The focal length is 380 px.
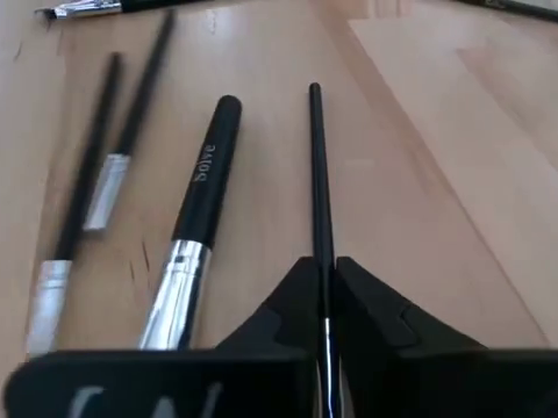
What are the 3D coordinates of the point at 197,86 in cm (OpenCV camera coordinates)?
(-2.8, -4.2, 12.9)

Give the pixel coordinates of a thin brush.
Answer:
[315,174]

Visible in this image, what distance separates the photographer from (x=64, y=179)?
0.106m

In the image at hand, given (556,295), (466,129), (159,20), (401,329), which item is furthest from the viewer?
(159,20)

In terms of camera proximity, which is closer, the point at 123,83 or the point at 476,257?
the point at 476,257

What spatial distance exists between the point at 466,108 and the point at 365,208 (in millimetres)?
59

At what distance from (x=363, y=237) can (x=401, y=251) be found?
0.035 ft

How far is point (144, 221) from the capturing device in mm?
100

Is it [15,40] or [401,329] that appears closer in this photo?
[401,329]

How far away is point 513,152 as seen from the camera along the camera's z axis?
118 mm

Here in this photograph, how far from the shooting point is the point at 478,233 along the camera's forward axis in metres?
0.102

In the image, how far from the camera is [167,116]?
0.396 feet

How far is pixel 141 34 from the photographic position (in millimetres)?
143

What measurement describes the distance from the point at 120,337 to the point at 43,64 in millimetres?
101

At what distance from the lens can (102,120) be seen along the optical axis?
0.118m

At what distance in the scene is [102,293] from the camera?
0.291 feet

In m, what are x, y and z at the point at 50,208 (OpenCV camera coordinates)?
(-0.060, 0.000, 0.101)
